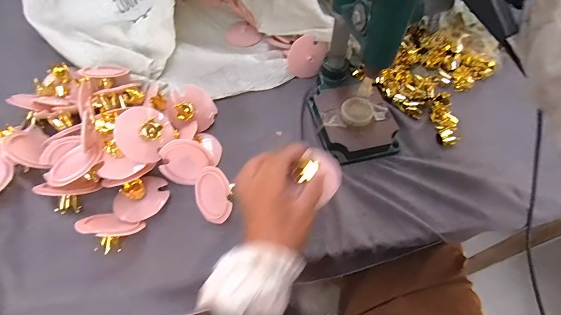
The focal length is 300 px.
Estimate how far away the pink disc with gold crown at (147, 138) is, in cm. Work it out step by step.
Edges: (113, 134), (173, 134)
Real span ~ 8.2 cm
Apparent span = 173 - 113 = 60 px
Depth = focal length * real span / apparent span = 300 * 8.2 / 60 = 41.0 cm
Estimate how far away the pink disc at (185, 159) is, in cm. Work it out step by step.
Edges: (161, 165), (212, 164)
Real span ~ 7.3 cm
Apparent span = sqrt((212 - 161)**2 + (165 - 164)**2) = 51 px
Depth = focal length * real span / apparent span = 300 * 7.3 / 51 = 42.9 cm
